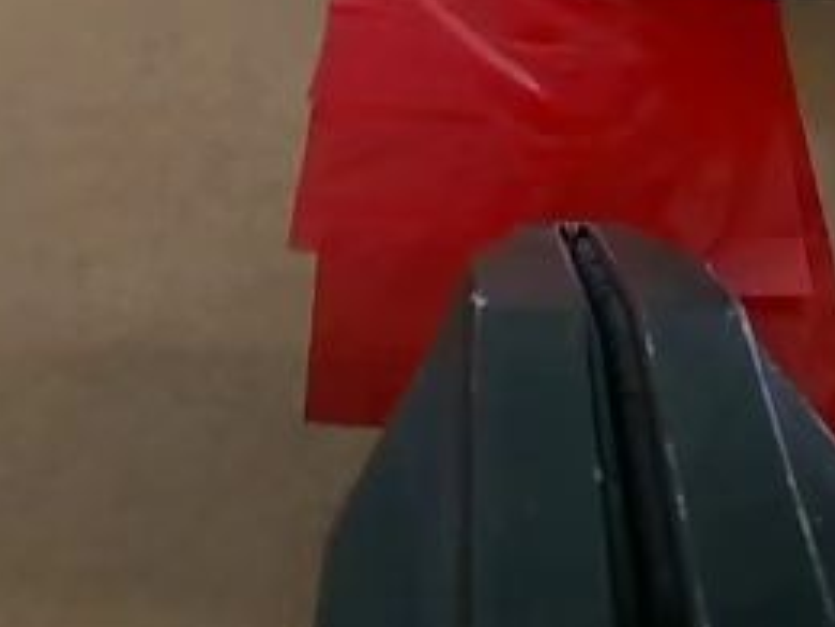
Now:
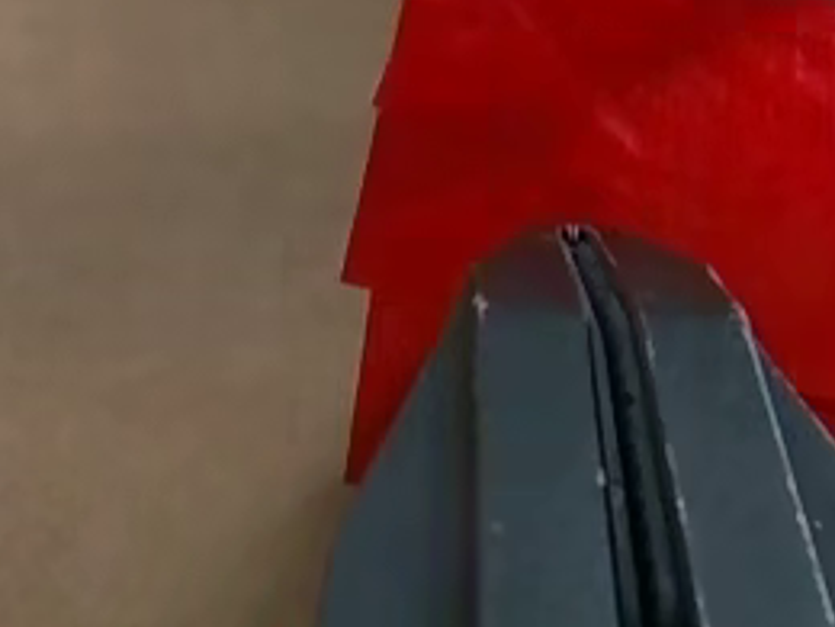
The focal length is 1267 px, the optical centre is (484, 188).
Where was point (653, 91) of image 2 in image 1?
moved
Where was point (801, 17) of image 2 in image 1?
moved
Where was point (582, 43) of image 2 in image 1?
moved
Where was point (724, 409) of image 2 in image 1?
on the gripper
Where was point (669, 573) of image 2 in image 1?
on the gripper
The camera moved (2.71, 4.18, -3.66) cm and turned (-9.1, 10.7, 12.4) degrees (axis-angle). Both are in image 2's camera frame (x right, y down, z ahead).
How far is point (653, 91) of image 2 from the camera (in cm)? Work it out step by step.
In image 1: it moved, so can't triangulate
Depth: about 11.8 cm
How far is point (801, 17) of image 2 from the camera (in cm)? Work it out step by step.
In image 1: it moved, so can't triangulate
Depth: about 12.6 cm
